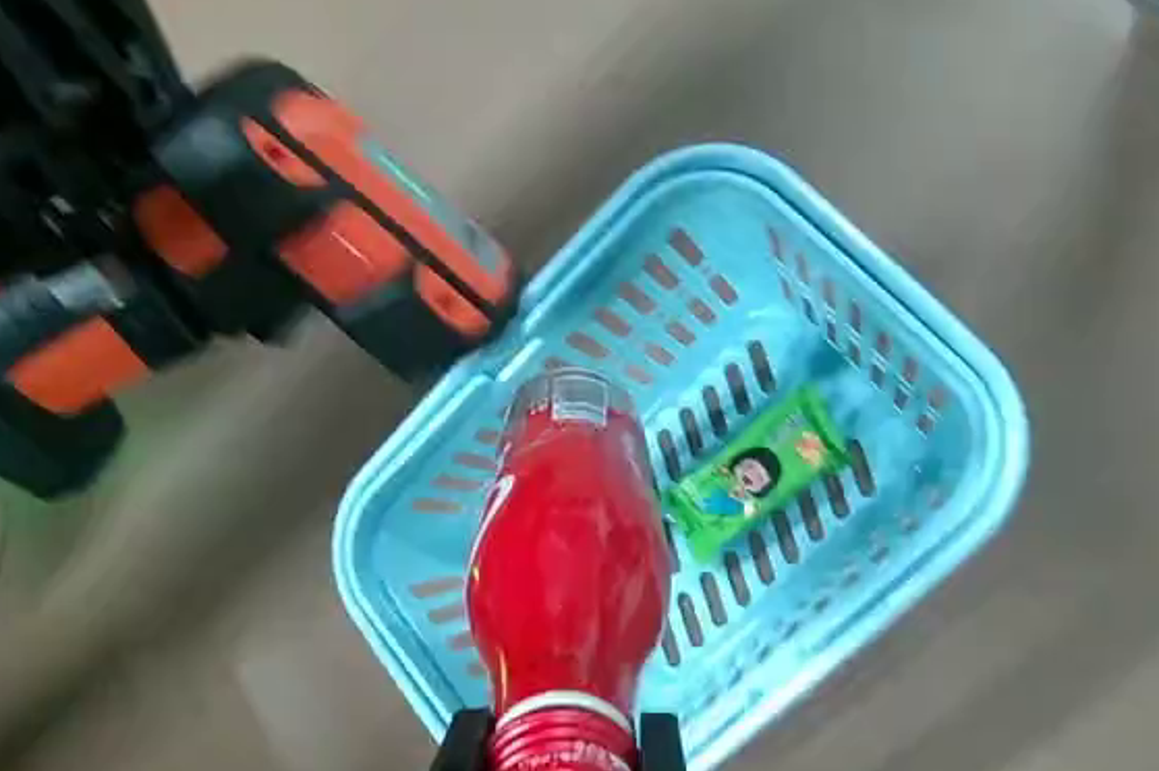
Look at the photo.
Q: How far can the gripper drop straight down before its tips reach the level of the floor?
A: Around 401 millimeters.
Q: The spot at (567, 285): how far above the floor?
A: Around 182 millimeters.
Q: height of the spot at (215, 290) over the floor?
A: Around 368 millimeters.
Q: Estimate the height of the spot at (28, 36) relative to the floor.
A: Around 417 millimeters.
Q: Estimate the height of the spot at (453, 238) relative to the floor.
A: Around 342 millimeters.
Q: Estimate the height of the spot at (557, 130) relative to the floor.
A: Around 0 millimeters.
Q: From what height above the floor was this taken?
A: Around 546 millimeters.
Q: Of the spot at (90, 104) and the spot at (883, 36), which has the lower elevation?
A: The spot at (883, 36).
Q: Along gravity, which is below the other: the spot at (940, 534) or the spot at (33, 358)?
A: The spot at (940, 534).
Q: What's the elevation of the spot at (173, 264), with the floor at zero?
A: Around 377 millimeters.
